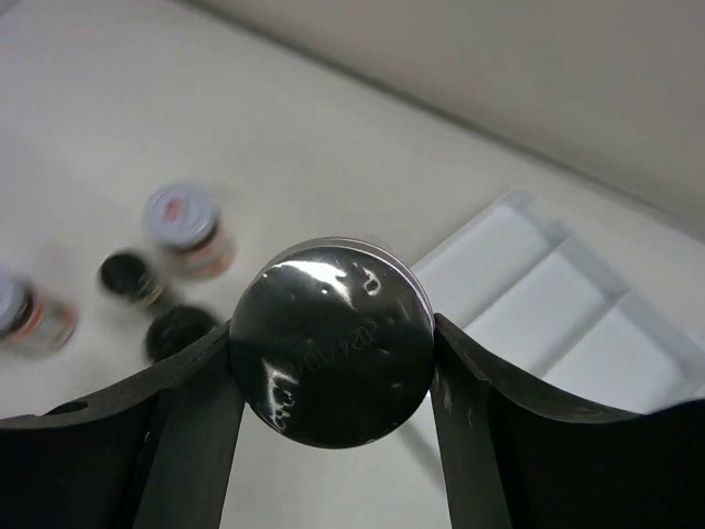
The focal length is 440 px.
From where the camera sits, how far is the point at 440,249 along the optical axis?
47.9cm

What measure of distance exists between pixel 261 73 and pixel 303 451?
18.10 inches

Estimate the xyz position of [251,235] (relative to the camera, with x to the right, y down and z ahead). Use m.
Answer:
(-0.113, -0.036, 0.479)

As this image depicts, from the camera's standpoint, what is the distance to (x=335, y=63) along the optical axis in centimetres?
57.9

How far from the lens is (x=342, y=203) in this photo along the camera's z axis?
498mm

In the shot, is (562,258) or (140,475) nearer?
(140,475)

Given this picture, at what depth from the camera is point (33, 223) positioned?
473mm

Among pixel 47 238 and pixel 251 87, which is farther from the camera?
pixel 251 87

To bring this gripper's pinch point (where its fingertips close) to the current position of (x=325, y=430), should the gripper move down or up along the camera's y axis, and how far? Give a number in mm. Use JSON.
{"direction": "down", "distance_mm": 25}

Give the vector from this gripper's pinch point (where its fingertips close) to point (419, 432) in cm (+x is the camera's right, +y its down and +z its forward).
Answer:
(6.6, 13.6, 26.0)

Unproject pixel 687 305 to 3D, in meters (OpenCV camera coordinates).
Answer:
(0.365, 0.042, 0.471)

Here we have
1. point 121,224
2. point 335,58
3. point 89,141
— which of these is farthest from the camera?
point 335,58

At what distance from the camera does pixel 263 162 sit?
514mm

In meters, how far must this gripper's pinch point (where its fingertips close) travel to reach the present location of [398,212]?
0.362

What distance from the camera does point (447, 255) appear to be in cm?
47.7

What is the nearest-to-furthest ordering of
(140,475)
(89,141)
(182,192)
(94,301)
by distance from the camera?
1. (140,475)
2. (182,192)
3. (94,301)
4. (89,141)

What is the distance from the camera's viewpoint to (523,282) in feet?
1.532

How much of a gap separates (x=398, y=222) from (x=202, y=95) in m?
0.299

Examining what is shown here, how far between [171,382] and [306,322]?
37mm

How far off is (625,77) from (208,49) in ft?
1.632

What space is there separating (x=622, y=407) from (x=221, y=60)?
24.37 inches

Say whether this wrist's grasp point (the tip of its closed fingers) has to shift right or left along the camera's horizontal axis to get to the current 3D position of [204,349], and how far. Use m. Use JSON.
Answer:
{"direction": "left", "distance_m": 0.033}

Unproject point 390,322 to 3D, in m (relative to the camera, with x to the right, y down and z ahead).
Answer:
(0.009, 0.014, 0.114)

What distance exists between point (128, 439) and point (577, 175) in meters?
0.574

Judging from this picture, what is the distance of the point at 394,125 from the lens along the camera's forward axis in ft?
1.781

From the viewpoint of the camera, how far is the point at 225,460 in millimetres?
117

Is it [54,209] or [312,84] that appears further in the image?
[312,84]
